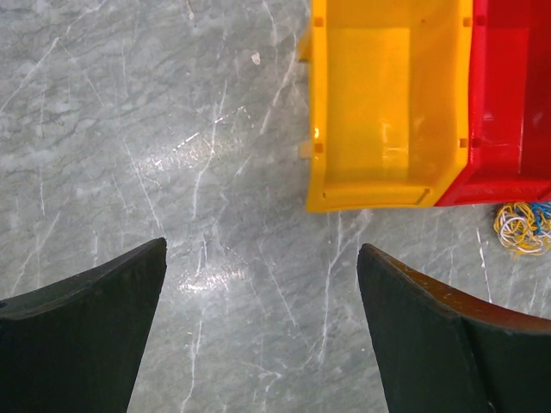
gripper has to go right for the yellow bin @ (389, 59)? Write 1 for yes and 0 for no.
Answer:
1
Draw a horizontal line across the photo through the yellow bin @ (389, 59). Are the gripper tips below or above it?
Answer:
In the photo, the gripper tips are below the yellow bin @ (389, 59).
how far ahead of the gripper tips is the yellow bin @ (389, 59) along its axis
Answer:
23.4 cm in the pointing direction.
